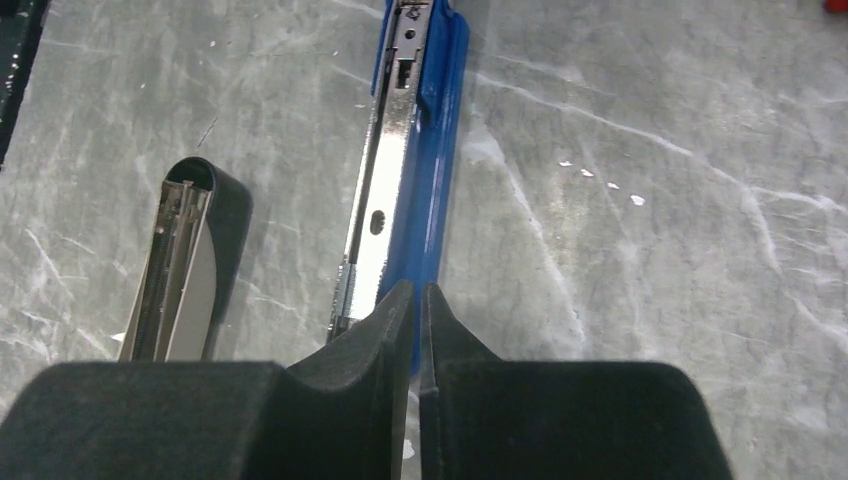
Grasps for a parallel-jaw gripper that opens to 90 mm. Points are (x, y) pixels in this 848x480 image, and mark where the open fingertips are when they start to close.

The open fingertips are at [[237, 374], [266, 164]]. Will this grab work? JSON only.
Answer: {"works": false, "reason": "slips"}

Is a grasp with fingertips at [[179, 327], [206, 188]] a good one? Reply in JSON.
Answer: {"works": false, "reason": "too_narrow"}

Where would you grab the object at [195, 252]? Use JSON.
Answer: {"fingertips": [[171, 358], [214, 159]]}

